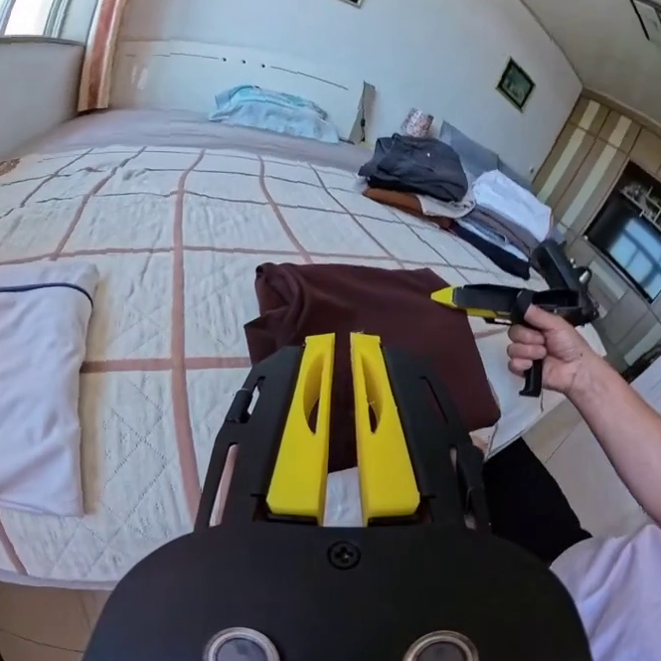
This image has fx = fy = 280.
The distance from the camera to the quilted bedspread at pixel (150, 223) is 15.9 inches.
The picture puts pixel (191, 360) at a depth of 10.0 inches.
Along the camera's viewing axis, pixel (410, 503) is 2.3 inches out.
A string stretched from pixel (238, 267) to the quilted bedspread at pixel (150, 223) would measure 7.9 inches.
Between pixel (274, 113) and pixel (500, 145), the one that comes first in depth is pixel (274, 113).
The distance between the lens and pixel (238, 267) is 15.1 inches.
Along the camera's viewing axis, pixel (123, 355) is 9.0 inches out.
